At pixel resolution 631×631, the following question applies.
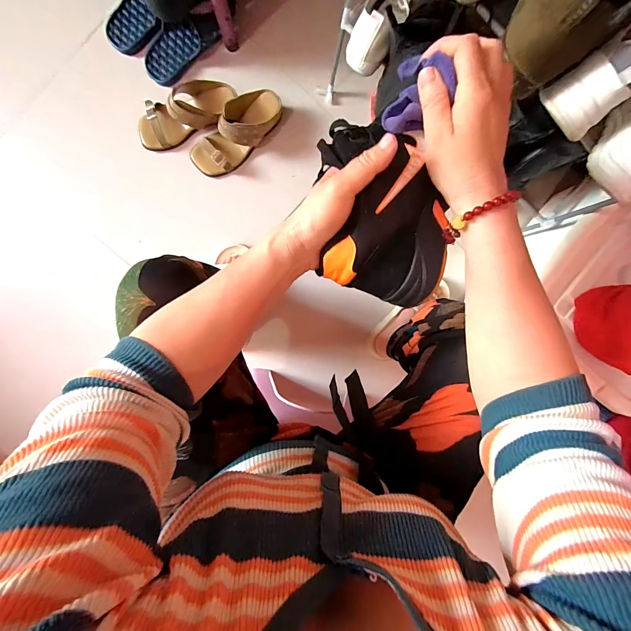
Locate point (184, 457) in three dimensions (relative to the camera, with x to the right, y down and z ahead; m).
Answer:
(-0.146, 0.158, 0.352)

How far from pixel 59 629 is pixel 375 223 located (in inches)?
11.66

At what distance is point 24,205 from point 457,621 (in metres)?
2.03

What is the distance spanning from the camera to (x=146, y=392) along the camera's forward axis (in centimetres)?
24.9

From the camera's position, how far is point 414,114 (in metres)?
0.28

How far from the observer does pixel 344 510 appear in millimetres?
262

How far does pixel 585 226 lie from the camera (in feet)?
1.79

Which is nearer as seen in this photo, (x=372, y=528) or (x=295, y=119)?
(x=372, y=528)

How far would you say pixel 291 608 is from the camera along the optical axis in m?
0.18

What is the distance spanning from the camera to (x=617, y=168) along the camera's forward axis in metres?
0.42

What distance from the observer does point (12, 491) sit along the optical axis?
163 mm

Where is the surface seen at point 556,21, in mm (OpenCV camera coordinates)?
(258, -314, 338)

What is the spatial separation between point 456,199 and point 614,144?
0.35 m

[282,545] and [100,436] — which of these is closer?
[100,436]

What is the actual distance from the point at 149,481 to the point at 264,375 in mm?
570

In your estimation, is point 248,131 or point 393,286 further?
point 248,131

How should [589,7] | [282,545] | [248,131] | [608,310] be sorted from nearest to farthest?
[282,545]
[589,7]
[608,310]
[248,131]

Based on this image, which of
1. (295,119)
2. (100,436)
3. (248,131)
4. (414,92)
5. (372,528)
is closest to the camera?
(100,436)

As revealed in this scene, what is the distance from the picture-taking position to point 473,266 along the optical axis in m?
0.29

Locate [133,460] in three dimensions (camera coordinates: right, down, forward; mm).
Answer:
(-115, 92, 200)

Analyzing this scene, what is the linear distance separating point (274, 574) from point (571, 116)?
590mm

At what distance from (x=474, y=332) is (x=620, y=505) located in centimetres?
15.7

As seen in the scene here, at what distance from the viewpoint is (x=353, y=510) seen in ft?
0.86
